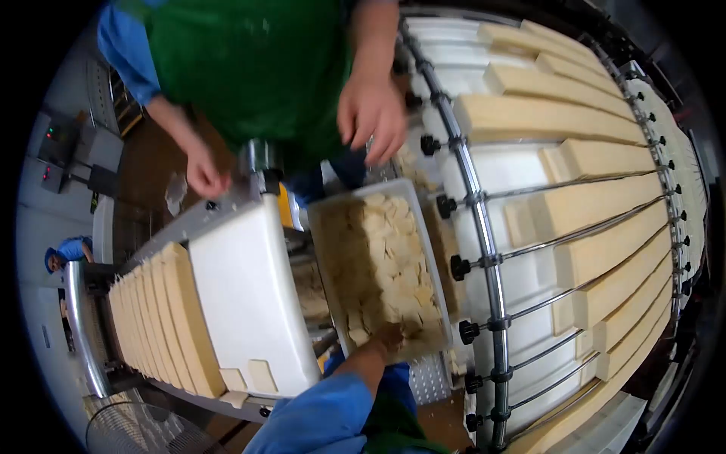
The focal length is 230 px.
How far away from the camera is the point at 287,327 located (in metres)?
0.39

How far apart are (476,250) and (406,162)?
1073 millimetres

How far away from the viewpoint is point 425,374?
1.15 meters

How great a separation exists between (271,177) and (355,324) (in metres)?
0.60

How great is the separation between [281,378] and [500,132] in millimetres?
632

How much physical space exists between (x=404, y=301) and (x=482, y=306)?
1.713ft

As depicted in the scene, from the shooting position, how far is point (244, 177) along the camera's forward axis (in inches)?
16.67

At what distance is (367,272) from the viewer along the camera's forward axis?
2.729ft

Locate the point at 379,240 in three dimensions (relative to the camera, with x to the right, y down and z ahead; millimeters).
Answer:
(33, 15, 842)

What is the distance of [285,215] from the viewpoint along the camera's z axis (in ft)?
4.11

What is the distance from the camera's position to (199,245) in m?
0.44

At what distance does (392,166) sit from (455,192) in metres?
0.98

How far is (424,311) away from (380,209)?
419 mm

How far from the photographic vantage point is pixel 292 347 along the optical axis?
1.260 feet

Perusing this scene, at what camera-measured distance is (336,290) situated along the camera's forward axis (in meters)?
0.84

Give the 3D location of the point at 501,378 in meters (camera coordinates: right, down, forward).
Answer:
(0.201, 0.218, 0.267)

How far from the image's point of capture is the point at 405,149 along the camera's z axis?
1291 mm

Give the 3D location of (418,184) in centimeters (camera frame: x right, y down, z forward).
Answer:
(27.2, -29.8, 128.9)
